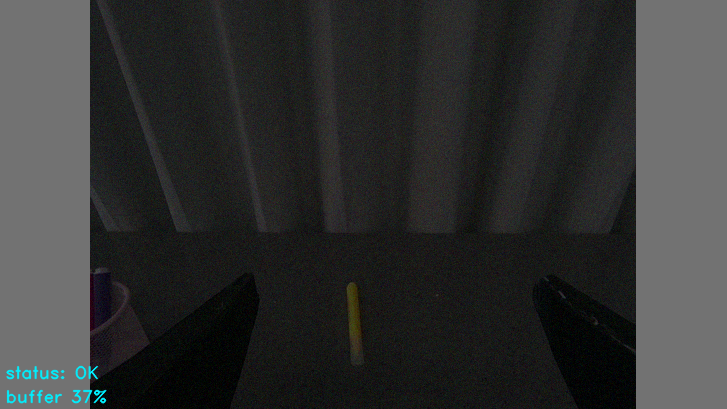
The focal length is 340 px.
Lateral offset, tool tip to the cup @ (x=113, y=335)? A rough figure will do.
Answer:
11 in to the left
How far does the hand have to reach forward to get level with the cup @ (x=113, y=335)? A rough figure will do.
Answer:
6 in
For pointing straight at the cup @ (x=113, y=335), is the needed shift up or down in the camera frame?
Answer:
Down
